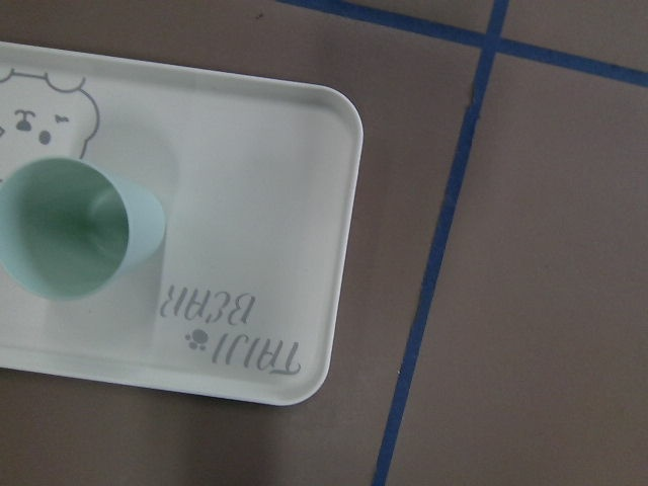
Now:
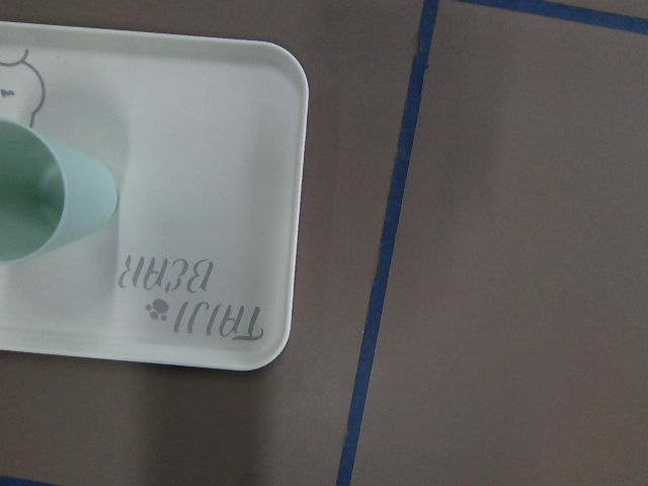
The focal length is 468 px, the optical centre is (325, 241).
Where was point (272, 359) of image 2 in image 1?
[308, 397]
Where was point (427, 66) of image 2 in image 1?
[479, 117]
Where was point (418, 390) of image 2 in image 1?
[449, 432]
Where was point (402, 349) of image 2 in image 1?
[435, 392]
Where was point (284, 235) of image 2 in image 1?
[327, 274]
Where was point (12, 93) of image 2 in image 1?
[66, 119]
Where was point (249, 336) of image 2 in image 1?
[286, 371]
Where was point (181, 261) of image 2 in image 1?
[224, 294]
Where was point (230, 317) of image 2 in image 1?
[268, 351]
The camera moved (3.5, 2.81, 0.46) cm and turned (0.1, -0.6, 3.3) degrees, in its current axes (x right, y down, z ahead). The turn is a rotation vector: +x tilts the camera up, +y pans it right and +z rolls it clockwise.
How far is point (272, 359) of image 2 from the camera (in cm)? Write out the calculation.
In image 1: (308, 397)
Lens distortion: small
With the camera's turn undone = (308, 397) rotated by (-0.1, 0.6, -3.3) degrees = (322, 398)
Disparity in x = 322 − 272 = 50 px
Pixels from centre = 322 − 325 = -3 px
Depth = (focal length × move right − pixels from centre × move ahead) ÷ disparity = (468 × 3.5 − (-3) × 0.46) ÷ 50 = (1638 − (-1.38)) ÷ 50 = 1639.38 ÷ 50 = 32.8 cm
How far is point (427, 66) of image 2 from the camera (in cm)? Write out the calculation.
In image 1: (479, 117)
Lens distortion: small
With the camera's turn undone = (479, 117) rotated by (-0.1, 0.6, -3.3) degrees = (477, 109)
Disparity in x = 477 − 427 = 50 px
Pixels from centre = 477 − 325 = 152 px
Depth = (focal length × move right − pixels from centre × move ahead) ÷ disparity = (468 × 3.5 − 152 × 0.46) ÷ 50 = (1638 − 69.92) ÷ 50 = 1568.08 ÷ 50 = 31.4 cm
